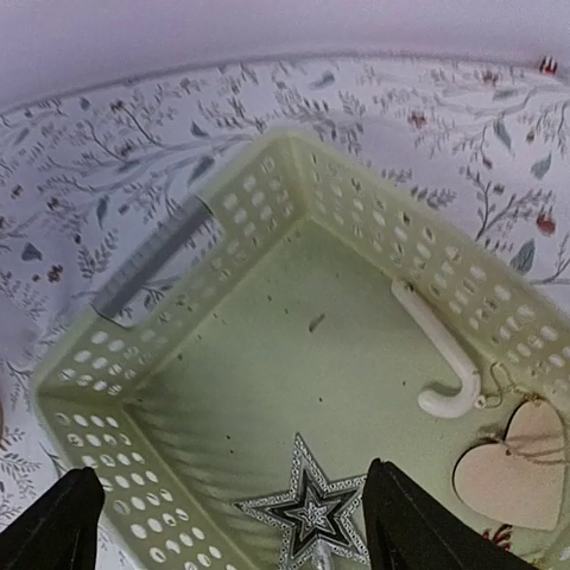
Question: wrist view, how much up or down to line the jaws with the silver star at pixel (314,511)?
A) 4.7 inches down
B) 4.7 inches up
Answer: A) 4.7 inches down

Question: Is the separation between the basket at pixel (184,404) and the tool tip below 5 inches?
A) Yes
B) No
Answer: B) No

Question: what's the in-plane offset to the wooden heart at pixel (517,492) from the tool tip's line
A) 6.5 inches to the left, 3.6 inches up
B) 6.5 inches to the right, 3.6 inches up
C) 6.5 inches to the right, 3.6 inches down
D) 6.5 inches to the left, 3.6 inches down
Answer: C) 6.5 inches to the right, 3.6 inches down

Question: Determine the axial distance between the fingertips and the silver star at pixel (314,511).
A) 5.1 inches
B) 9.9 inches
C) 2.6 inches
D) 1.4 inches
Answer: C) 2.6 inches

Question: What direction, left or right, puts the gripper in line with the white curved ornament at pixel (443,406)?
A) right
B) left
Answer: A) right

Question: left or right to line up w/ the silver star at pixel (314,511)?
A) left
B) right
Answer: B) right

